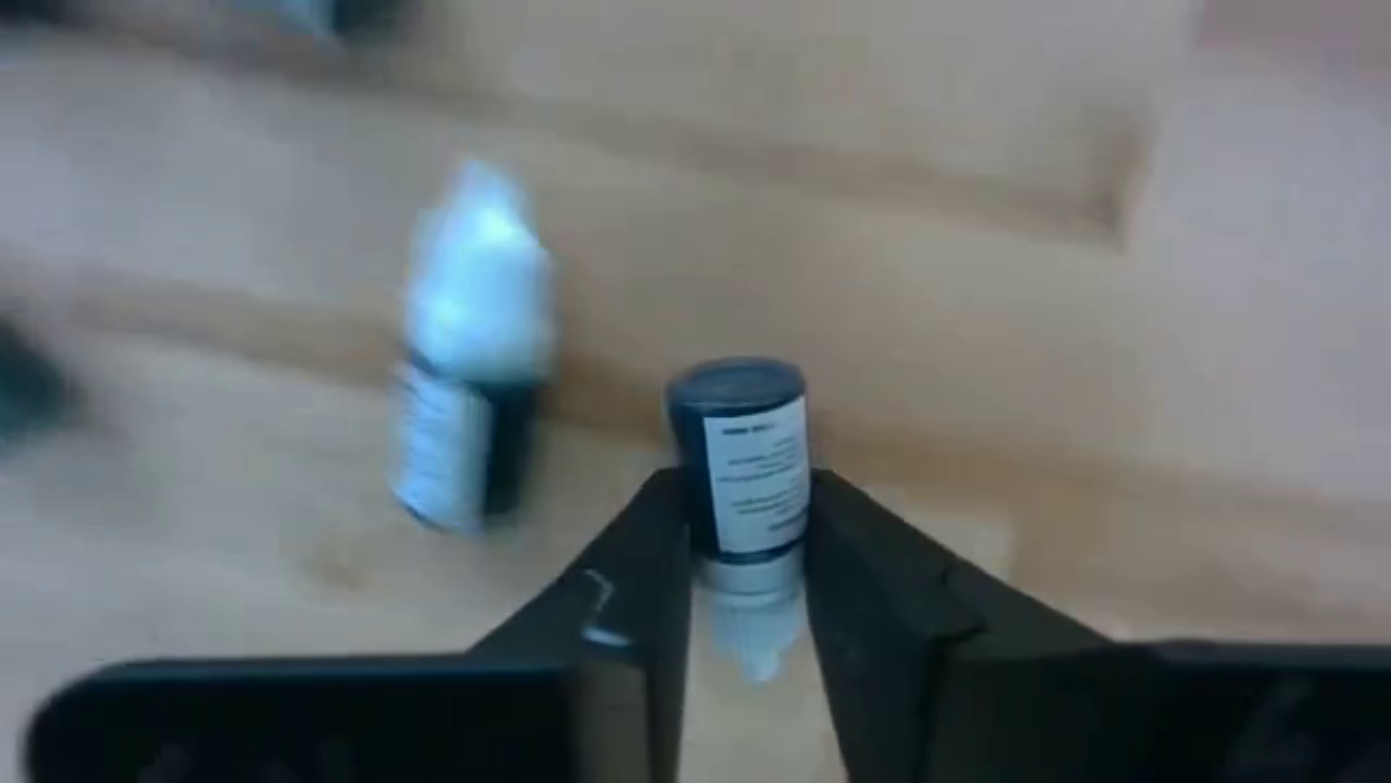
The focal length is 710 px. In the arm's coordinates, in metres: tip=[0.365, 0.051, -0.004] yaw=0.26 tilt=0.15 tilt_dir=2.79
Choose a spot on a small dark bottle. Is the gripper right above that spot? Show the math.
Small dark bottle: pixel (740, 483)
Where the gripper would land: (760, 511)
Error right in the image ≈ -0.002 m
Error up in the image ≈ 0.011 m
Image right, in the arm's axes = (cos(yaw), sin(yaw)) = (cos(0.26), sin(0.26)) = (0.966, 0.257)
Image up, in the arm's axes = (-sin(yaw), cos(yaw)) = (-0.257, 0.966)
Move = error right × image right + error up × image up = -0.002 × (0.966, 0.257) + 0.011 × (-0.257, 0.966) = (-0.005, 0.010) m
Goal = tip + move = (0.365, 0.051) + (-0.005, 0.010) = (0.360, 0.061) m
Length of the move = √((-0.005)² + 0.010²) = 0.011 m
Lined up (within 0.02 m)? 0.011 < 0.02, so yes
